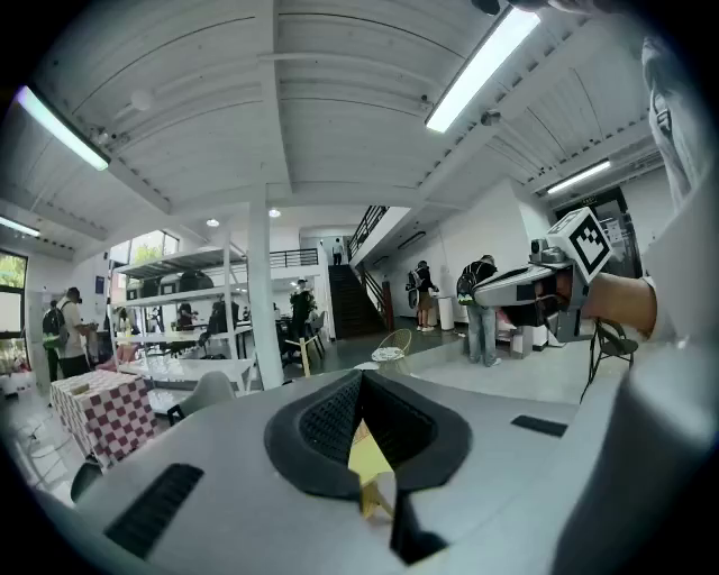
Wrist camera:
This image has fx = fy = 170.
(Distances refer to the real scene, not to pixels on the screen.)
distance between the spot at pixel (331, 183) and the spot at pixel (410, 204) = 1.32 metres
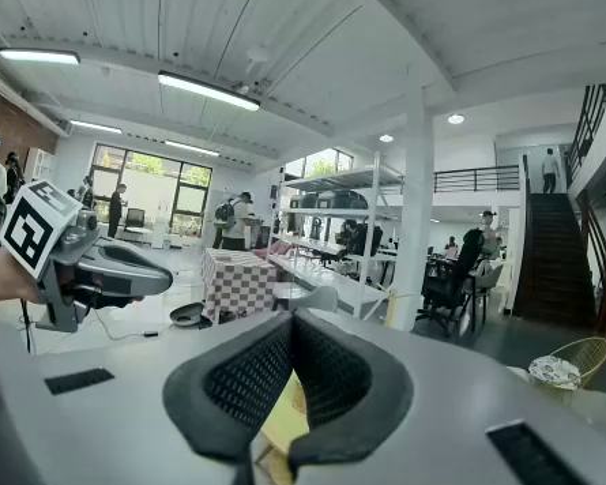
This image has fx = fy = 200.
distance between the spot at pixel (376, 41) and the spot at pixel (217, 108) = 2.52 metres
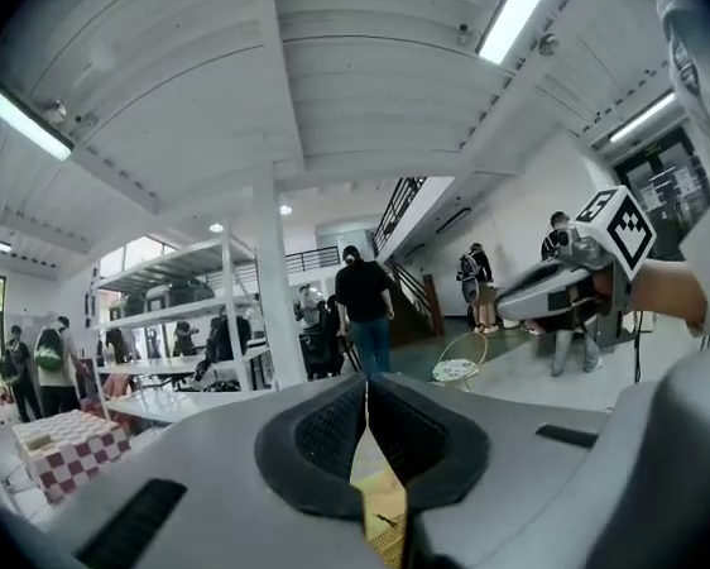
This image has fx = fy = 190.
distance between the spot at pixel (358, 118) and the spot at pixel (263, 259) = 1.59 metres
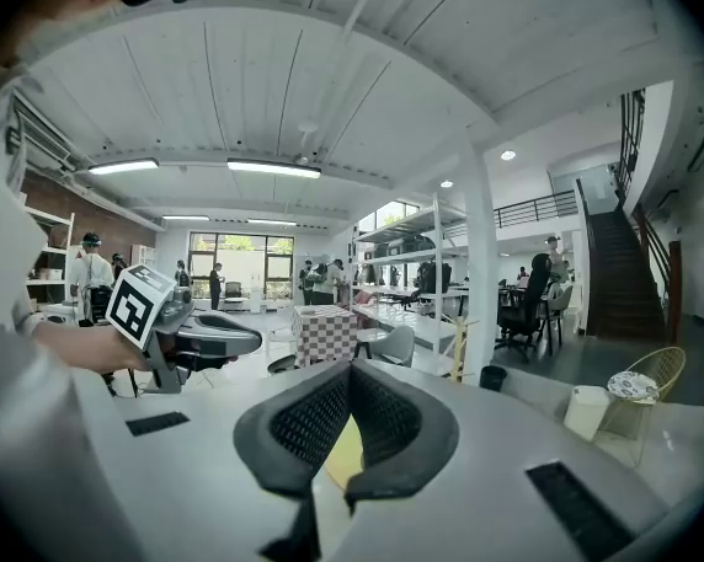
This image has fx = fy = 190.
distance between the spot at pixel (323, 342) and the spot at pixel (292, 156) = 2.49 metres
